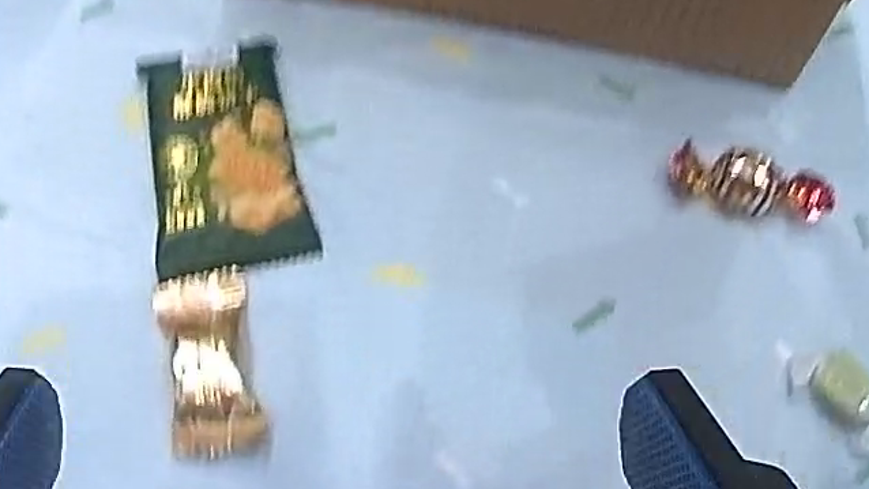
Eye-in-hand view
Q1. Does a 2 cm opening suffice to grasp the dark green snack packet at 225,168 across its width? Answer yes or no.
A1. No

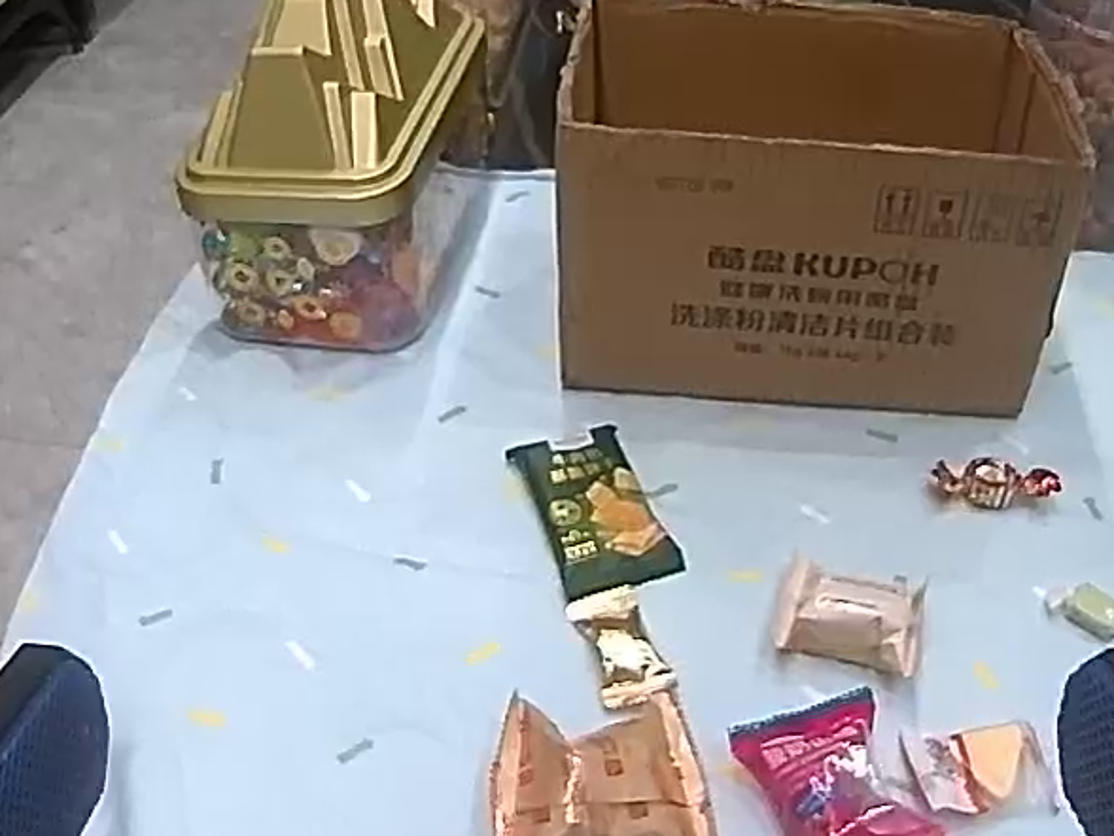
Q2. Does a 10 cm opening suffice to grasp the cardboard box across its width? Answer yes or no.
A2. No

